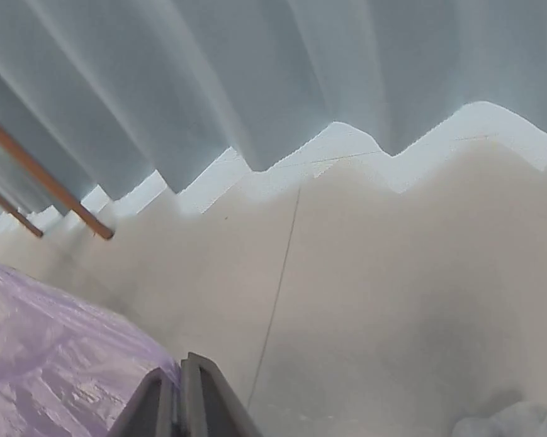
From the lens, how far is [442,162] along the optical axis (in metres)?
0.434

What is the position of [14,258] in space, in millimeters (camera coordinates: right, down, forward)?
(-743, 128, 747)

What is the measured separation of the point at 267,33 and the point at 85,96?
1.238ft

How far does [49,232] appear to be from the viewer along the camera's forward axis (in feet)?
2.461

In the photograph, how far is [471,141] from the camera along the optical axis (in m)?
0.434

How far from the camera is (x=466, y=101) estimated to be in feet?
1.458

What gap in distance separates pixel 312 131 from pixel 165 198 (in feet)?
1.070

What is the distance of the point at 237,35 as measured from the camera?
1.254 ft

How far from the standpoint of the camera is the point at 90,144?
574 mm

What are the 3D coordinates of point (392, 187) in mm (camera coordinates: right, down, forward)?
(162, -41, 444)

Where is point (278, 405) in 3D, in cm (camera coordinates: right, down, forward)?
(1.3, 19.2, 31.5)

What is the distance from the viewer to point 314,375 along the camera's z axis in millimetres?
325

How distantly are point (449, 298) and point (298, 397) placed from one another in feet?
0.593

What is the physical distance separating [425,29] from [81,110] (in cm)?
58.3

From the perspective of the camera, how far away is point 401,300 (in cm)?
34.3

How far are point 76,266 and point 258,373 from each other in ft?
1.600

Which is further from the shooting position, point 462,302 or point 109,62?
point 109,62

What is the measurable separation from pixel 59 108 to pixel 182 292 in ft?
1.381

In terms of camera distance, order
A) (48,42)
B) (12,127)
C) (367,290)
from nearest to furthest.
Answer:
(367,290)
(48,42)
(12,127)

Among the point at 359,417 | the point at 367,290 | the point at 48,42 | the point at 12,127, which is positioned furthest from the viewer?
the point at 12,127

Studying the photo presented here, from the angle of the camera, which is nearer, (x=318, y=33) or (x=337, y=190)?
(x=318, y=33)

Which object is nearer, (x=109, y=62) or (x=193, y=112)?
(x=109, y=62)

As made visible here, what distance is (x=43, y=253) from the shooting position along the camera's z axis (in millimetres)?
699
